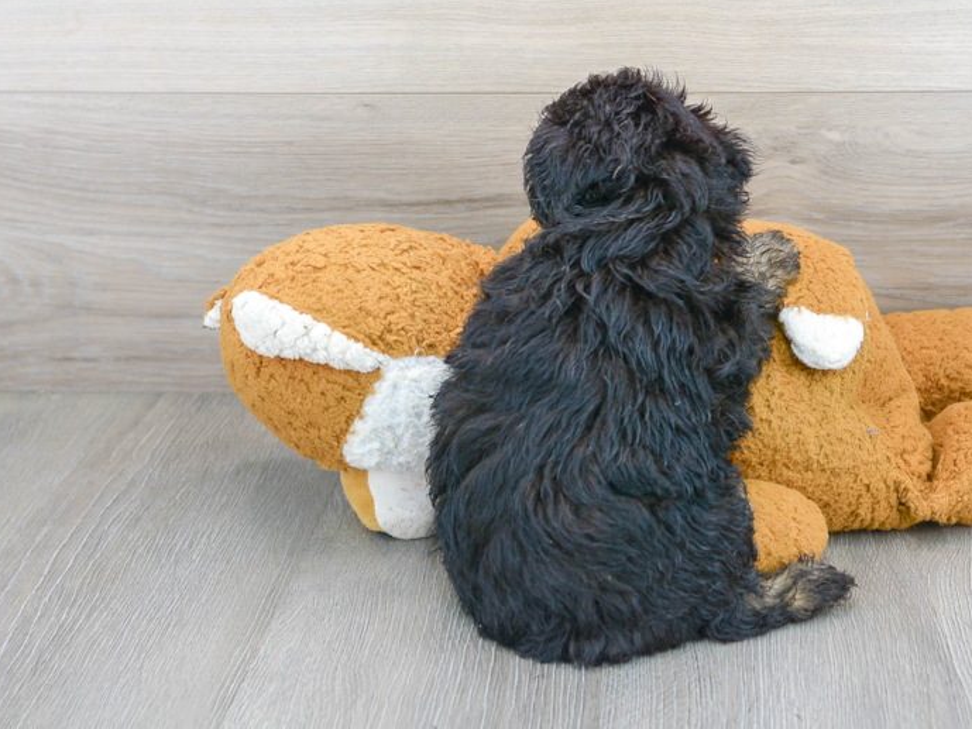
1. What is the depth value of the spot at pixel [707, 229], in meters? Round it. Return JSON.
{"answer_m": 0.70}
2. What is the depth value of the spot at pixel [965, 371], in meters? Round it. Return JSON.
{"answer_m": 0.89}
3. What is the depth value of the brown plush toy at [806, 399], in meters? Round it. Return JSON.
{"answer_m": 0.78}
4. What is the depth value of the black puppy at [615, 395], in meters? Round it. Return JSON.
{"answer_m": 0.68}
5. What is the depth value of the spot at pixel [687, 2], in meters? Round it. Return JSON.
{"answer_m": 0.91}
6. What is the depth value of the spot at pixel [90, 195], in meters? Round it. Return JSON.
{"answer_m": 0.96}
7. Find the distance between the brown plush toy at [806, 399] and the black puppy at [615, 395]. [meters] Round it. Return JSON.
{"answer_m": 0.14}
